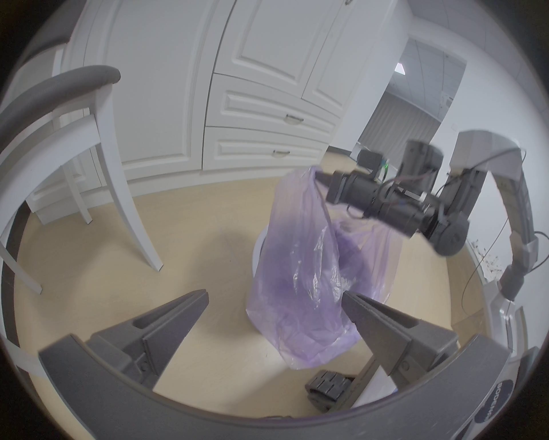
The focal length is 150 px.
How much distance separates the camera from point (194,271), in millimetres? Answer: 370 mm
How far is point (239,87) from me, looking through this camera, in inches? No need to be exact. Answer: 15 in
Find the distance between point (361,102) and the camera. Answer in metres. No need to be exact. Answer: 1.44 m
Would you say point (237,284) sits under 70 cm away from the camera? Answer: Yep
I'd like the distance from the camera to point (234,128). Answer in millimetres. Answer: 503 mm
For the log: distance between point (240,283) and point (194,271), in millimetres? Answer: 135 mm
